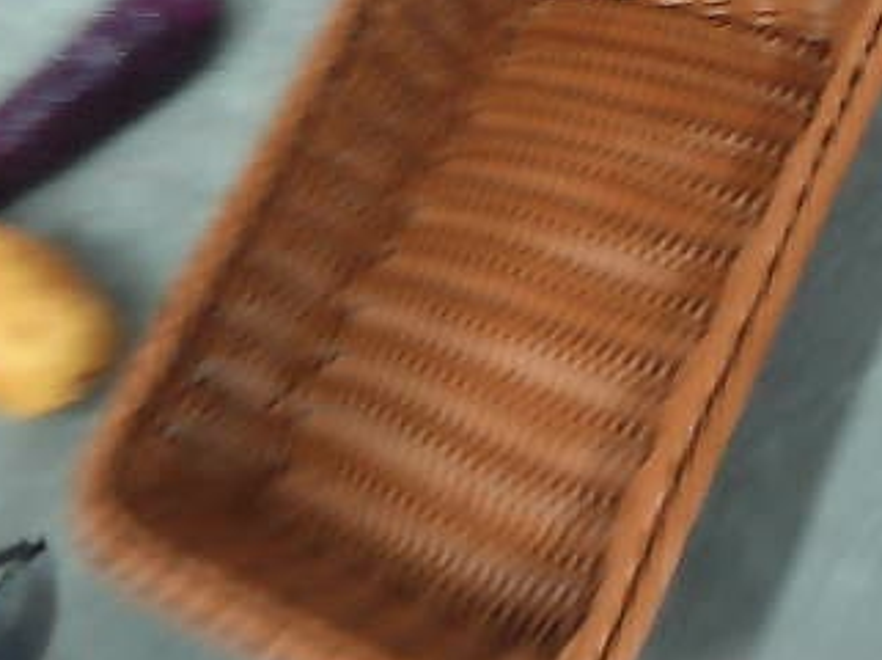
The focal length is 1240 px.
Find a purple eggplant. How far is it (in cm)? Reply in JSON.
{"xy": [133, 56], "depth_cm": 50.8}
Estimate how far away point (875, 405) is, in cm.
37.6
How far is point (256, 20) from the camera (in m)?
0.529
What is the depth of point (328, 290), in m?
0.435
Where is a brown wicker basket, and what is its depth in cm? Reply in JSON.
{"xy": [438, 386], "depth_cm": 42.4}
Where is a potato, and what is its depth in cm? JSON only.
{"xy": [4, 317], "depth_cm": 44.8}
